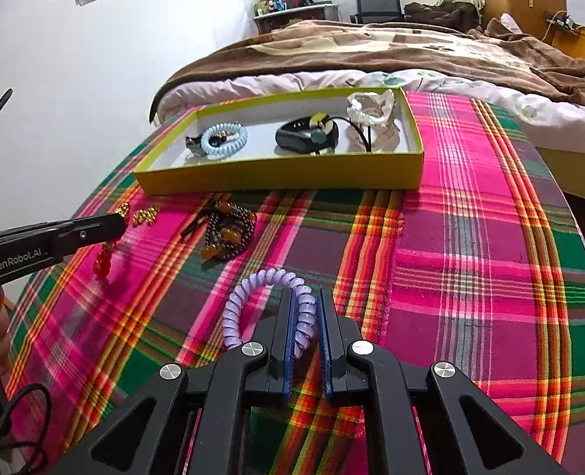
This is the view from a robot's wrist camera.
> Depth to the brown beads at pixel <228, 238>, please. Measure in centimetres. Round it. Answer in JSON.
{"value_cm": 18}
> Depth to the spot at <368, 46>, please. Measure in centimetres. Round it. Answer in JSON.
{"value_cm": 78}
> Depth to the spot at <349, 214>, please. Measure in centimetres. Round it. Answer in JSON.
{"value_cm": 19}
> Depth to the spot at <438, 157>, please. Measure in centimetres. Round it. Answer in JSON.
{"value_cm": 21}
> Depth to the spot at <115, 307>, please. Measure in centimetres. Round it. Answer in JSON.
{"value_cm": 17}
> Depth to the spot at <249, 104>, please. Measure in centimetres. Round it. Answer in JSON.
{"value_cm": 31}
